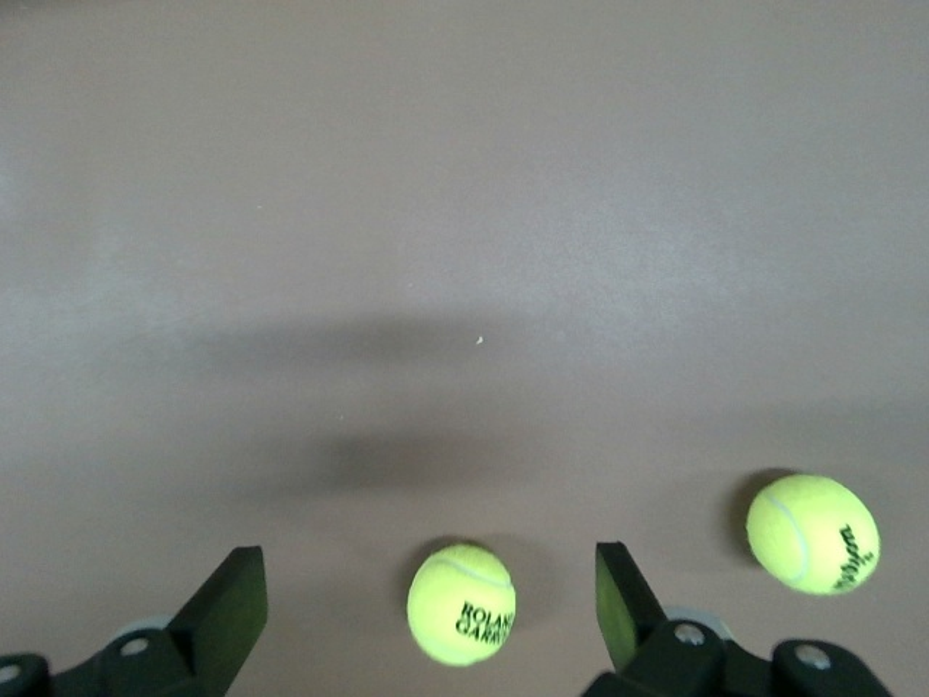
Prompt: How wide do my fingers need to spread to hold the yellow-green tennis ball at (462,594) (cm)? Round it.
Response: 6 centimeters

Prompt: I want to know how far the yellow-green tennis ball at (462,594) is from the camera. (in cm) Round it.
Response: 33 centimeters

